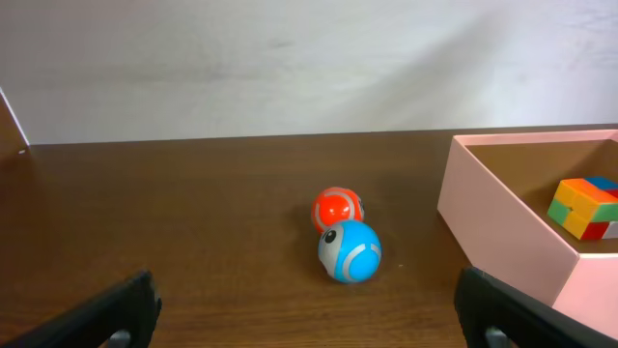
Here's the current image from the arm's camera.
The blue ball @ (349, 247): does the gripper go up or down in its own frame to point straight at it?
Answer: down
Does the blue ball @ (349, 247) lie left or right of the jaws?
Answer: right
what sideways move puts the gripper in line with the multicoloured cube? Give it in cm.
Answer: right by 29.5 cm
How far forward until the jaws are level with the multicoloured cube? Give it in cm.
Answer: 21.4 cm
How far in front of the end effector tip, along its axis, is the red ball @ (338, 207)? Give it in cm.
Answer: 20.9 cm
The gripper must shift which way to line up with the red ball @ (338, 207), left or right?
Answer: right
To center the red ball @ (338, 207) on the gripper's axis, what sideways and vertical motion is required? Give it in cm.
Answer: right by 3.0 cm, down by 10.3 cm
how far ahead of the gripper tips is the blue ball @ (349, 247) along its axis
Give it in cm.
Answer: 14.8 cm
